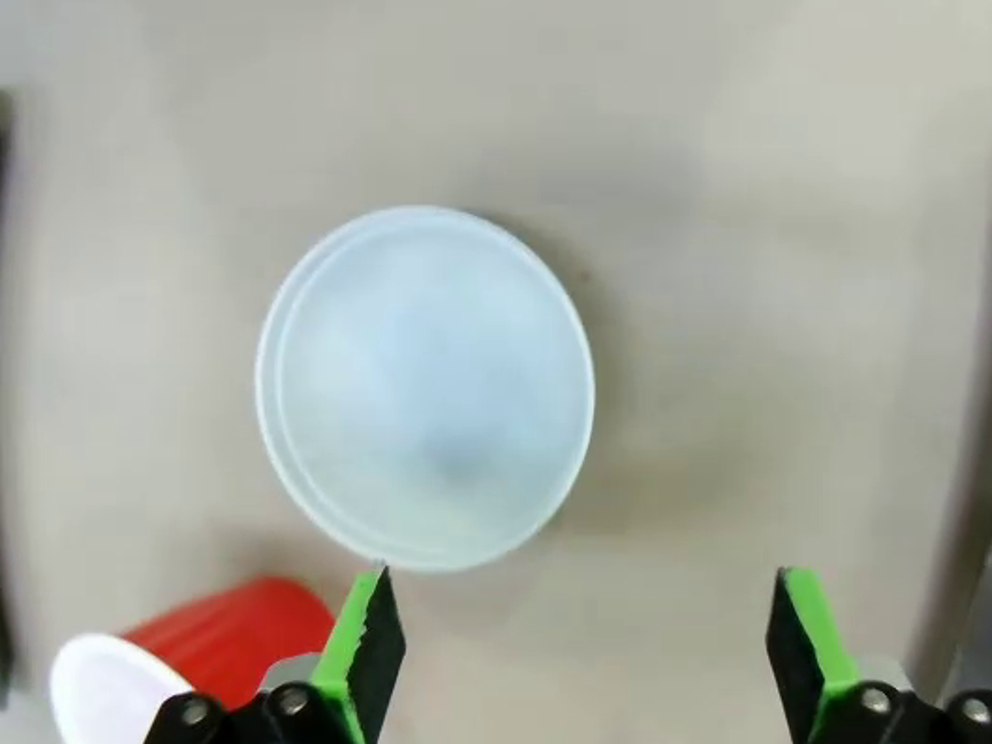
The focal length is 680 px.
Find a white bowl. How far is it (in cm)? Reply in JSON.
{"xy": [423, 376], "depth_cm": 25.2}
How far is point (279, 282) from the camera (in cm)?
26.1
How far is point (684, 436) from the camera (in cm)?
24.7
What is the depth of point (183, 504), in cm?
28.2
